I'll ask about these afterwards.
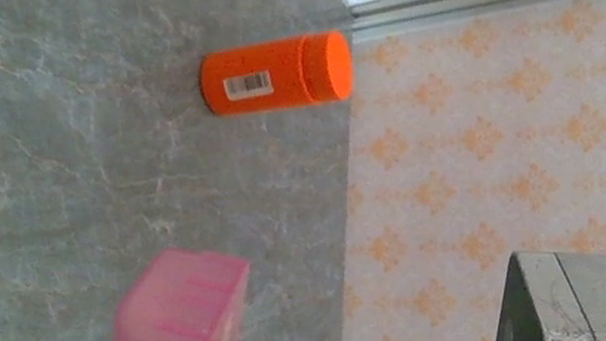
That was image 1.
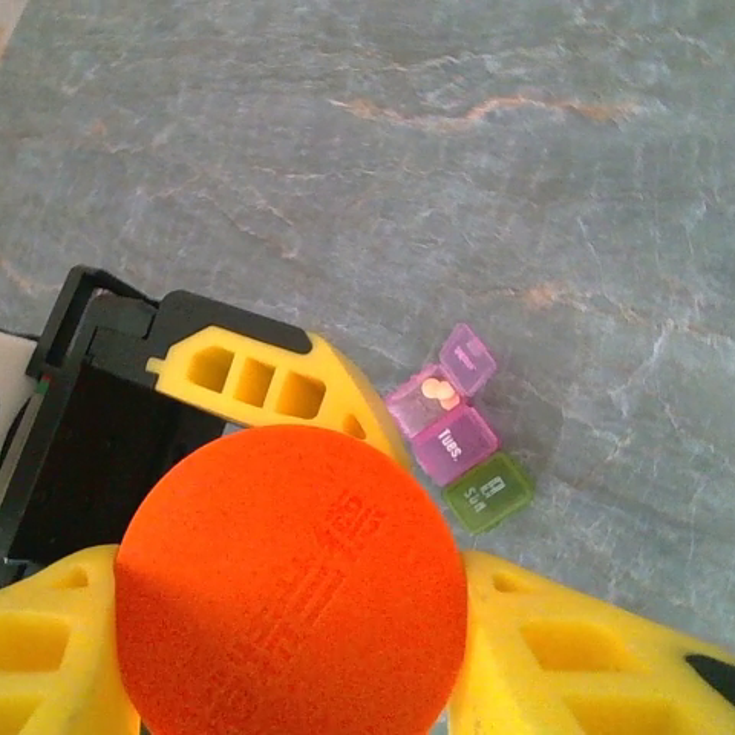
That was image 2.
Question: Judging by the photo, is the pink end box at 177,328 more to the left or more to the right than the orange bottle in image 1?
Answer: left

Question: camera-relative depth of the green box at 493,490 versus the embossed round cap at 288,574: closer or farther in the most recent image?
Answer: farther

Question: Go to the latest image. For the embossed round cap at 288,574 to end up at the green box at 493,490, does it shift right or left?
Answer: right

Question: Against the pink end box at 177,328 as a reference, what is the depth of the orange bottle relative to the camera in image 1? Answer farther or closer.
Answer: farther

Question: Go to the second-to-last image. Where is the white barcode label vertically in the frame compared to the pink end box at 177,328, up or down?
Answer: up

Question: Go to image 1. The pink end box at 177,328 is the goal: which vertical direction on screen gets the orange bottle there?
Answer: down

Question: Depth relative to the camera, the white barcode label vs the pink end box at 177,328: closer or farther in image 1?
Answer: farther

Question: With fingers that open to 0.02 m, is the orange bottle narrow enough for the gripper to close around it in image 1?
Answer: nope

